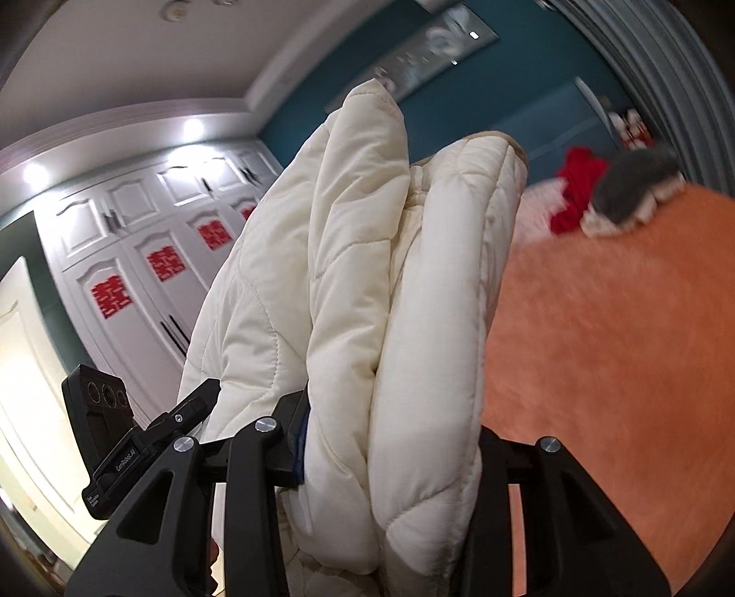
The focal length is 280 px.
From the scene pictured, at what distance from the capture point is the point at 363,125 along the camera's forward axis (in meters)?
0.126

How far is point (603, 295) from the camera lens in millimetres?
598

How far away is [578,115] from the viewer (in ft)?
3.611

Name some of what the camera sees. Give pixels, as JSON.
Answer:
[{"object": "orange bedspread", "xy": [619, 368]}]

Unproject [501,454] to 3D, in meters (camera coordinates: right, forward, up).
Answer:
(0.036, 0.062, -0.042)

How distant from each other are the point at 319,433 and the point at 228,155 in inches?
96.68

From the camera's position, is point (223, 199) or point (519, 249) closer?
point (519, 249)

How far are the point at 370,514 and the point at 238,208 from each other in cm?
209.0

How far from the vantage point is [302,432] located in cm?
7.9

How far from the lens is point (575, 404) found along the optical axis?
1.408 feet

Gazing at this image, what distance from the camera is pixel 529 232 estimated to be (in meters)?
1.212

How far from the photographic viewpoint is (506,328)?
83.6cm

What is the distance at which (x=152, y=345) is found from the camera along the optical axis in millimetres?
1068

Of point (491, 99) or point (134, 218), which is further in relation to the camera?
point (491, 99)

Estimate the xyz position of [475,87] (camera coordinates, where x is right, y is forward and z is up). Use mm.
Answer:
(720, 1394, 1407)

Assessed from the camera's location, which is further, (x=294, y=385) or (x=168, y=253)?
(x=168, y=253)

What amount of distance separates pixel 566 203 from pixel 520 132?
0.660 metres

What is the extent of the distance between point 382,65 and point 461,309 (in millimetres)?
2294
